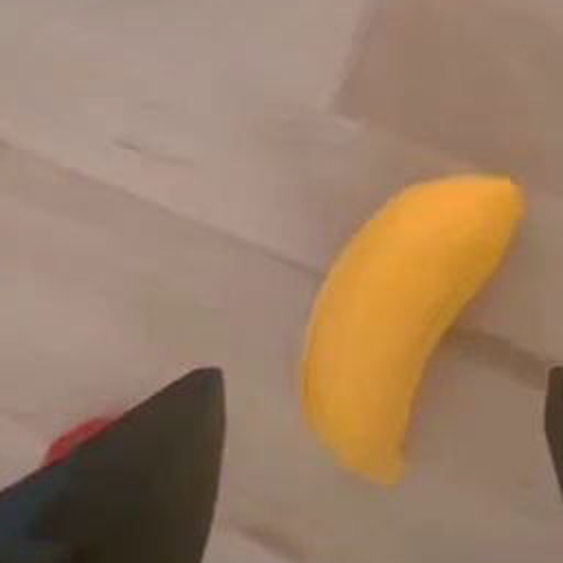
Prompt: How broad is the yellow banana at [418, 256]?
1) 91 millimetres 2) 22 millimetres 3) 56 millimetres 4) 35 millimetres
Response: 4)

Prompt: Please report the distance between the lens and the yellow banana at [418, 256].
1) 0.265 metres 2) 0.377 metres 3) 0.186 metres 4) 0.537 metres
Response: 3)

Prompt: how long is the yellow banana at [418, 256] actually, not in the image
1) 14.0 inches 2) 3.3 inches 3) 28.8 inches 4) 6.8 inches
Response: 2)

